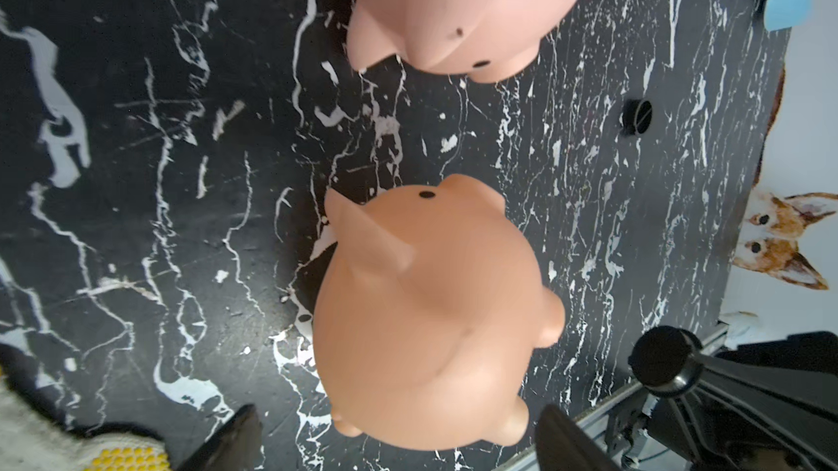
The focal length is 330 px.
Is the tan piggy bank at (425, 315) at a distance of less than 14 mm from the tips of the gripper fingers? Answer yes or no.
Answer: No.
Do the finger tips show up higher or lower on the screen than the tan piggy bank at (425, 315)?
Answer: Lower.
